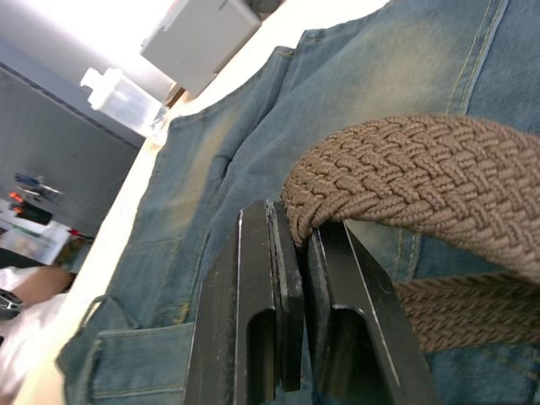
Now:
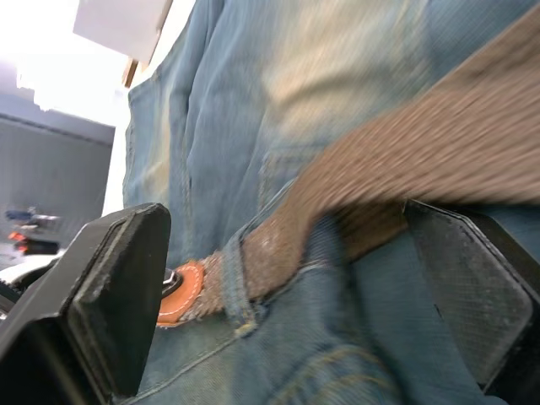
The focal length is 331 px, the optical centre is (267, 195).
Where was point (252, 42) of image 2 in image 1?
[295, 149]
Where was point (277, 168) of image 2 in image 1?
hidden
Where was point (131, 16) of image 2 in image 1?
[196, 56]
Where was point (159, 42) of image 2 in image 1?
[213, 83]
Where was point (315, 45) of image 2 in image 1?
hidden
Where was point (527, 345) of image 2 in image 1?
on the gripper
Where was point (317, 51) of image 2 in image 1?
hidden
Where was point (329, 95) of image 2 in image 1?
hidden
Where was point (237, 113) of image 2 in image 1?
[266, 200]
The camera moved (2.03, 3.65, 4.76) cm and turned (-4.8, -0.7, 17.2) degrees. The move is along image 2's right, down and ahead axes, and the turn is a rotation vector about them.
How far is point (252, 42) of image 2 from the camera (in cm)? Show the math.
In image 1: (295, 149)
Lens distortion: small
With the camera's turn undone = (295, 149) rotated by (4.8, 0.7, -17.2) degrees = (280, 114)
Shift in y = 114 - 42 = 72 px
Pixels from centre = 114 - 195 = -81 px
Depth = (focal length * move down - pixels from centre * move ahead) / shift = (331 * 3.65 - (-81) * 4.76) / 72 = (1208.15 - (-385.56)) / 72 = 1593.71 / 72 = 22.1 cm
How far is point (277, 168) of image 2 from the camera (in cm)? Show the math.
In image 1: hidden, so can't triangulate
Depth ≈ 17.4 cm
